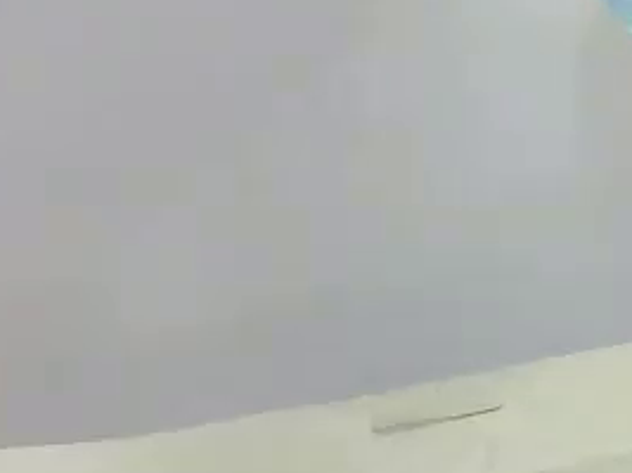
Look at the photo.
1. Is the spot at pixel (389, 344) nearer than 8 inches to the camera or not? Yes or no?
no
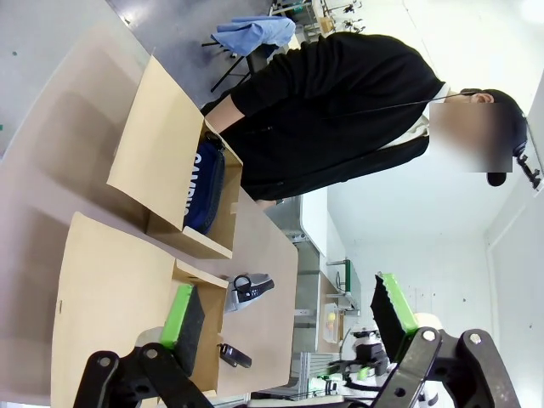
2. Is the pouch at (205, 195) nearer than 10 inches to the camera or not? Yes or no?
no
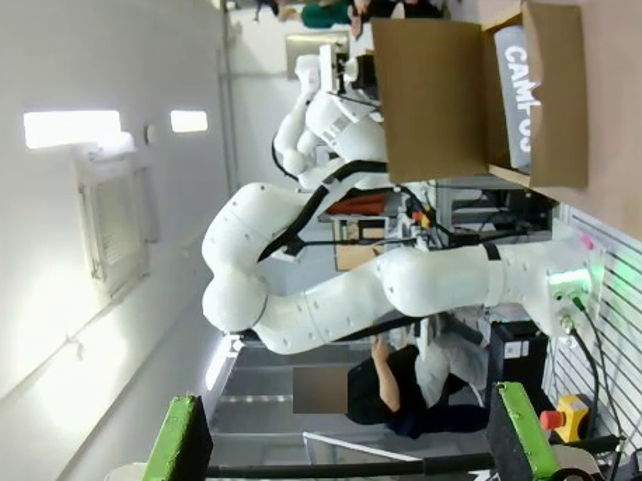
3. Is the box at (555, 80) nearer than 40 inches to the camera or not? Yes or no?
yes
